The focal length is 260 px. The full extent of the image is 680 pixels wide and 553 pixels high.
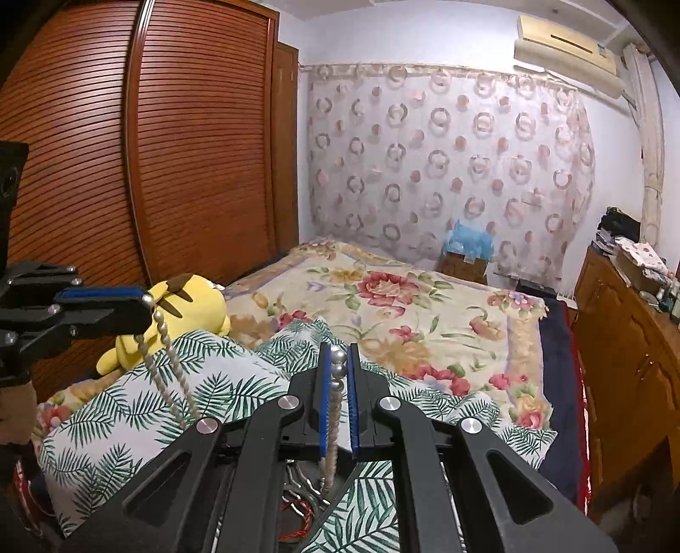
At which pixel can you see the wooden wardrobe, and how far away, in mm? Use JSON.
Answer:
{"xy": [128, 169], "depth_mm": 586}

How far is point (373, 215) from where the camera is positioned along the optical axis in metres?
2.050

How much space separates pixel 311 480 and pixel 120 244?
924 mm

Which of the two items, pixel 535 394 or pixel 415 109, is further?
pixel 415 109

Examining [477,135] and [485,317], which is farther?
[477,135]

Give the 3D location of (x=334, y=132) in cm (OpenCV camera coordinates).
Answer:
(-3.6, -125.4, 186.3)

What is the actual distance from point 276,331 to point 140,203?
0.663 metres

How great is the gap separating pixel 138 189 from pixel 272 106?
766mm

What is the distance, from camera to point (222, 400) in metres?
0.332

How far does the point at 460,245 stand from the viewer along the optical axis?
67.97 inches

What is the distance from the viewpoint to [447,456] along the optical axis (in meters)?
0.065

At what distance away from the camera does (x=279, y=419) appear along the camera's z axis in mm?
70

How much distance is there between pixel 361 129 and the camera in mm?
1760

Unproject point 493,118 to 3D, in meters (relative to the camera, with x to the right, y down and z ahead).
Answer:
(1.060, -1.157, 1.285)

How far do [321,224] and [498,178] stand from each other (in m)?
1.550

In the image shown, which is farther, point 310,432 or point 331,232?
point 331,232

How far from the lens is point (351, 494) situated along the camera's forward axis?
22.2 centimetres

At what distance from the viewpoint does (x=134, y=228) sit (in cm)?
70.5
